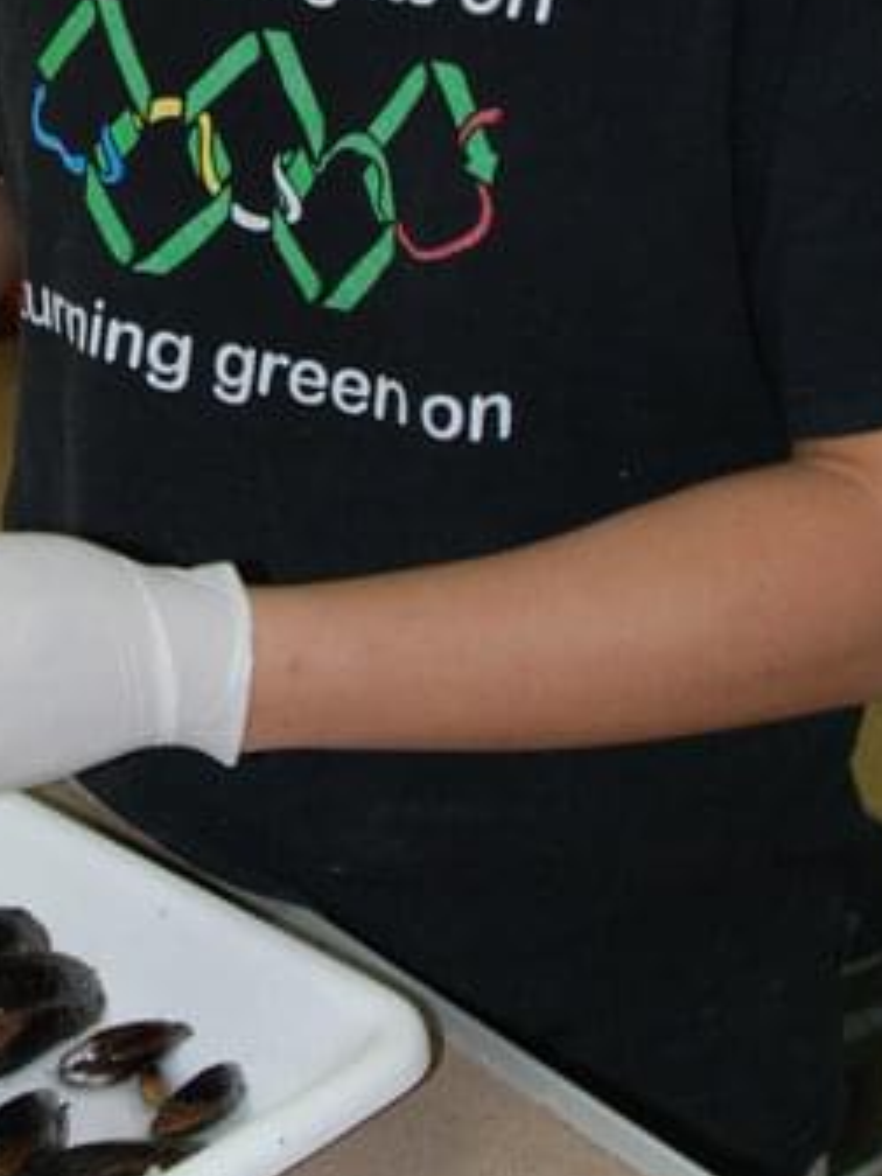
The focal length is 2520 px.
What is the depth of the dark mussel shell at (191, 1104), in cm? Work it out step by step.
Opposite edges: (148, 1131), (246, 1084)
Real size: about 4.0 cm
Size in the image = sqrt((246 - 148)^2 + (1131 - 1084)^2) = 109 px
Depth = focal length * real size / size in the image = 2520 * 4.0 / 109 = 92.5 cm
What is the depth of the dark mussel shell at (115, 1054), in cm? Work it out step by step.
Opposite edges: (58, 1062), (183, 1046)
Real size: about 4.9 cm
Size in the image = sqrt((183 - 58)^2 + (1062 - 1046)^2) = 126 px
Depth = focal length * real size / size in the image = 2520 * 4.9 / 126 = 98.0 cm
